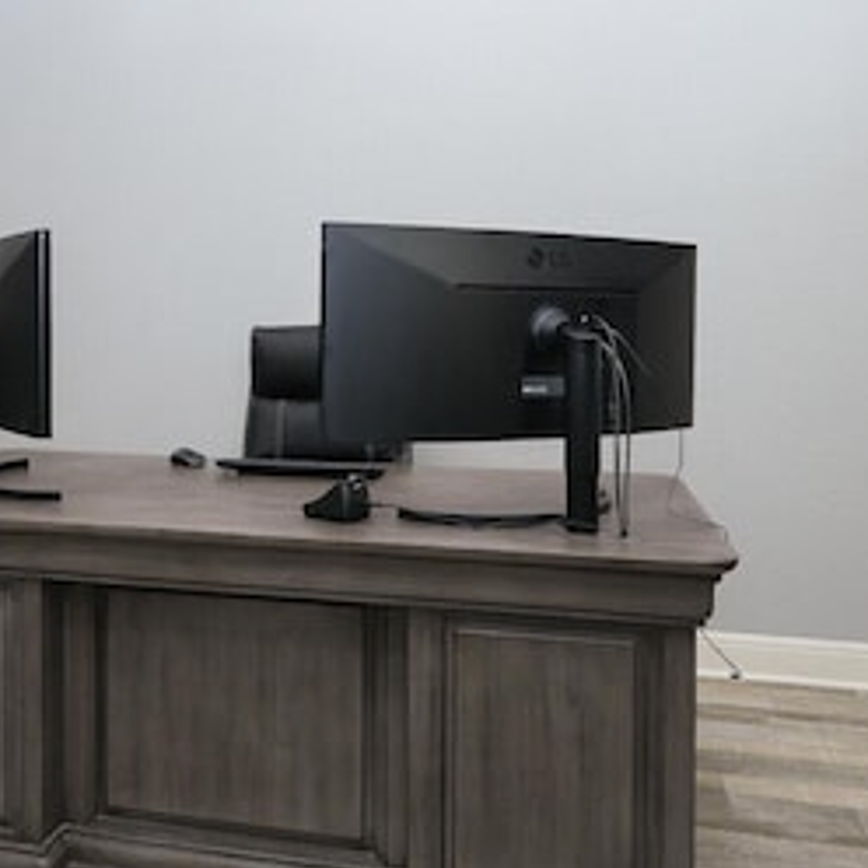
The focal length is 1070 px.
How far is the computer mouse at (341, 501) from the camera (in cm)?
196.8
